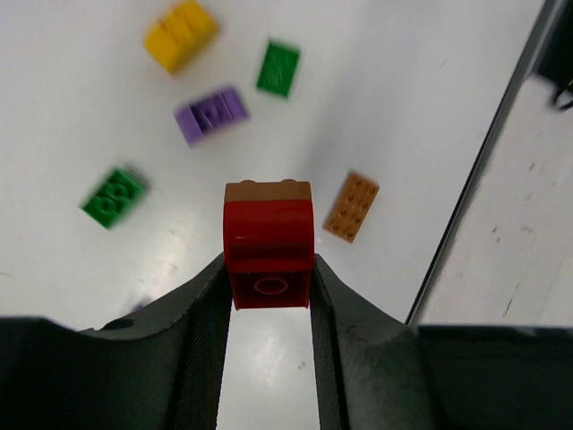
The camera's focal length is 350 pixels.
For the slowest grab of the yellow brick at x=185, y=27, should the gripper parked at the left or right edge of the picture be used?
Right

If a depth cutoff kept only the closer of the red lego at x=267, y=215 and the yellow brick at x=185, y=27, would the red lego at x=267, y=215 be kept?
Yes

